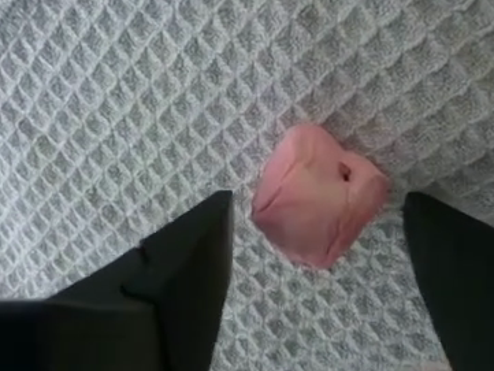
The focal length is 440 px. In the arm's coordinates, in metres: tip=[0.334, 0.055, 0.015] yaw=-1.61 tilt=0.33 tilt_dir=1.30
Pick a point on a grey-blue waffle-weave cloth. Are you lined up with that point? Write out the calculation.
Grey-blue waffle-weave cloth: pixel (248, 33)
Spot straight below the gripper: (321, 210)
Offset right in the image ≈ -0.019 m
Offset up in the image ≈ 0.043 m
Image right, in the arm's axes = (cos(yaw), sin(yaw)) = (cos(-1.61), sin(-1.61)) = (-0.039, -0.999)
Image up, in the arm's axes = (-sin(yaw), cos(yaw)) = (0.999, -0.039)
Move = offset right × image right + offset up × image up = -0.019 × (-0.039, -0.999) + 0.043 × (0.999, -0.039) = (0.044, 0.017) m
Goal = tip + move = (0.334, 0.055) + (0.044, 0.017) = (0.378, 0.072) m
Distance to move = √(0.044² + 0.017²) = 0.047 m
Lined up (within 0.02 m)? 0.047 ≥ 0.02, so no
